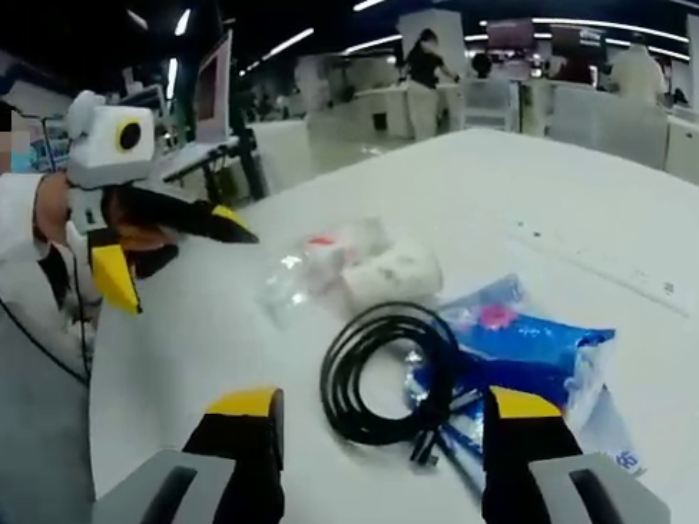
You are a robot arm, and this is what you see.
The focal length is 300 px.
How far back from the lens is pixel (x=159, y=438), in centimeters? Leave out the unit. 20.3
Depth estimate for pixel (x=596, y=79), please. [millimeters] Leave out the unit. 1793
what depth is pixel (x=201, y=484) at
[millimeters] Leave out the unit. 50
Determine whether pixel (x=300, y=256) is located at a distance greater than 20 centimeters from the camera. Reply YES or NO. YES
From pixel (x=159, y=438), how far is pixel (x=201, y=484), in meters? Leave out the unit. 0.237
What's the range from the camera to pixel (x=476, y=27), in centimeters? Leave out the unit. 355.1
